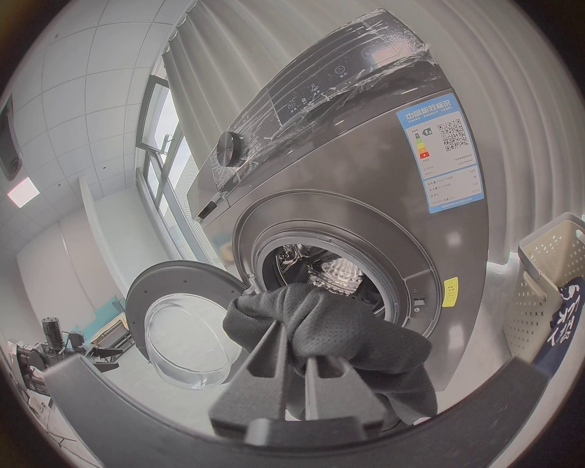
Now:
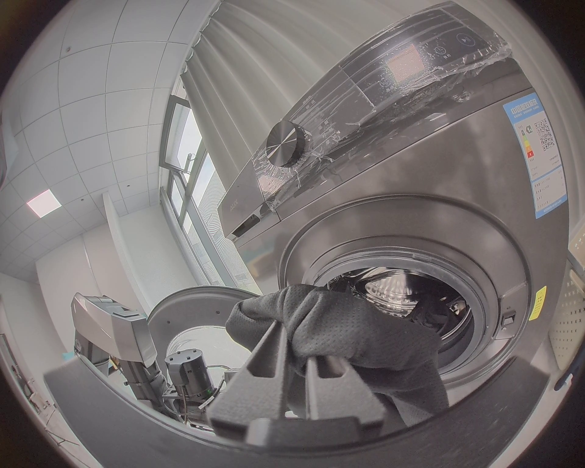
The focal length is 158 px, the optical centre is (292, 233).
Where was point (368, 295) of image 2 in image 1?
[323, 273]
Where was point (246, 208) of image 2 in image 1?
[206, 195]
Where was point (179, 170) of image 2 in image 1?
[155, 150]
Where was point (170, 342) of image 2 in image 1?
[147, 310]
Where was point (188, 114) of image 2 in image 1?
[166, 94]
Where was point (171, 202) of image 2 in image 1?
[147, 183]
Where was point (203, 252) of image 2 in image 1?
[180, 234]
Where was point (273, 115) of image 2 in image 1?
[246, 102]
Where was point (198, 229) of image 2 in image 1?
[174, 211]
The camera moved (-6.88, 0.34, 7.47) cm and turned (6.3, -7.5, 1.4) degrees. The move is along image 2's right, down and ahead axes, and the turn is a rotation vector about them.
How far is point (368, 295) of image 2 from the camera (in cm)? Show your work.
Match in image 1: (323, 273)
Lens distortion: too large to triangulate
Estimated depth ≈ 55.8 cm
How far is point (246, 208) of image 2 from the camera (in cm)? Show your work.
Match in image 1: (206, 195)
Lens distortion: too large to triangulate
Estimated depth ≈ 29.0 cm
